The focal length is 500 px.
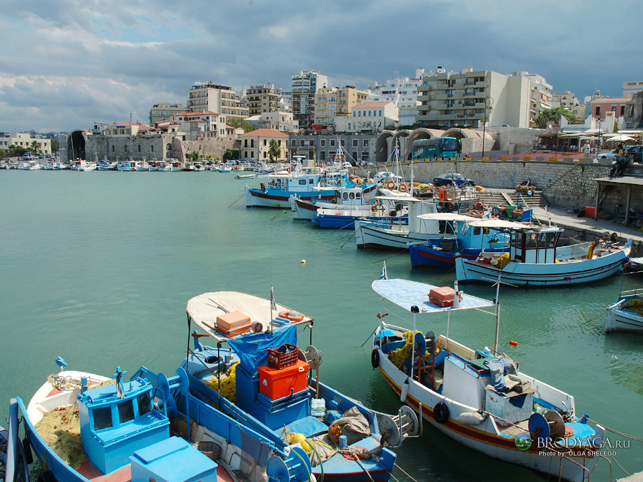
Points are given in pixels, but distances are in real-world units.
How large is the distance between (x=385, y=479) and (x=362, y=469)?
47 cm

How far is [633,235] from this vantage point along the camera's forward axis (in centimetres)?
2202

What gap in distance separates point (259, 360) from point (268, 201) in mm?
35356

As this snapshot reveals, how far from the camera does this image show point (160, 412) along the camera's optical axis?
770 cm

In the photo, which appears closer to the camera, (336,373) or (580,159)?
(336,373)

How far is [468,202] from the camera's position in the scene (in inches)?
1056

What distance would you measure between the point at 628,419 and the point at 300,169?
37.1 metres

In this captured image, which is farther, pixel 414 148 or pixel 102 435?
pixel 414 148

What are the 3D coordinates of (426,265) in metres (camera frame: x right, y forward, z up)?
(4.49, 21.36, -1.04)

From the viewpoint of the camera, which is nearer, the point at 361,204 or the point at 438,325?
the point at 438,325

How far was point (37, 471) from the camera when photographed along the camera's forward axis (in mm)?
8203

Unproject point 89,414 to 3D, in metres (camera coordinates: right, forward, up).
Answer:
(-3.26, 6.99, -2.44)

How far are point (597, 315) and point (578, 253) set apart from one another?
4.15 metres

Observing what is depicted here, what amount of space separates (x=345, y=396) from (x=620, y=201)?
23.8m

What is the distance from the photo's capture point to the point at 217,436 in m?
7.57

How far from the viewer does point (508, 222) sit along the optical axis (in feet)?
62.0

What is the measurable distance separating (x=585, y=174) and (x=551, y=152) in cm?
879

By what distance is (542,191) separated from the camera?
109 feet

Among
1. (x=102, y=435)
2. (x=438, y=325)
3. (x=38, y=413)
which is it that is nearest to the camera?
(x=102, y=435)

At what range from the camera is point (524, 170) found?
36.7 meters

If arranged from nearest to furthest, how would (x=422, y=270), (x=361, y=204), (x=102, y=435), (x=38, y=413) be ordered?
1. (x=102, y=435)
2. (x=38, y=413)
3. (x=422, y=270)
4. (x=361, y=204)

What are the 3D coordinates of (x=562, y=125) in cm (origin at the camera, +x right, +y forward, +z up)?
(2708, 5584, 1300)

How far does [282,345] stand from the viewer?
812 centimetres
